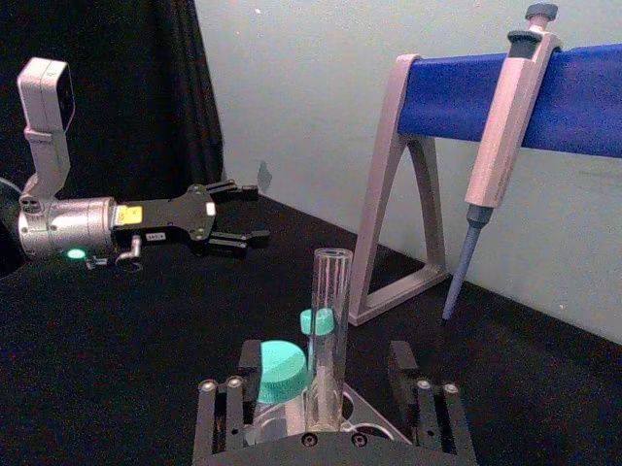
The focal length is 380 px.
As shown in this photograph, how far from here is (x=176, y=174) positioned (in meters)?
1.00

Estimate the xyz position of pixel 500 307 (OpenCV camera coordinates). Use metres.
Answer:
(0.220, 0.085, 0.438)

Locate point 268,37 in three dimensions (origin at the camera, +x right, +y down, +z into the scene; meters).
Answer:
(-0.074, -0.365, 0.707)

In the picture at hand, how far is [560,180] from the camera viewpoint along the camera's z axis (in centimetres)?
38.3

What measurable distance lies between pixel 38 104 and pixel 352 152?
442mm

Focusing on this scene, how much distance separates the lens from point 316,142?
0.69 meters

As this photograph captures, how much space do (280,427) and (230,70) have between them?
0.82 meters

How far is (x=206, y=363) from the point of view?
37.4 cm

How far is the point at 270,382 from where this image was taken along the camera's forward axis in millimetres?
188

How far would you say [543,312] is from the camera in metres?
0.43

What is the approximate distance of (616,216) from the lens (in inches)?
13.90

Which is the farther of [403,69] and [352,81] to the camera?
[352,81]

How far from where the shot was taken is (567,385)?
0.33 metres

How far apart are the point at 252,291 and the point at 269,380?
1.033ft

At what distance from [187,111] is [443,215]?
2.274ft

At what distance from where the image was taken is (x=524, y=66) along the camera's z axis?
9.77 inches

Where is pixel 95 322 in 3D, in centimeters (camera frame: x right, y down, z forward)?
(-25.0, 10.5, 44.6)

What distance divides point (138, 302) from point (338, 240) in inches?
12.47

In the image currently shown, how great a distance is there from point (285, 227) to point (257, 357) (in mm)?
557

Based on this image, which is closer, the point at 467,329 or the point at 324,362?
the point at 324,362

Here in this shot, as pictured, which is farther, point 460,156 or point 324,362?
point 460,156

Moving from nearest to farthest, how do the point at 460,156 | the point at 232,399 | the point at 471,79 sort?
the point at 232,399 < the point at 471,79 < the point at 460,156

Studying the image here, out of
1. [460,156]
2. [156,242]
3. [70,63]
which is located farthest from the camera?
[70,63]
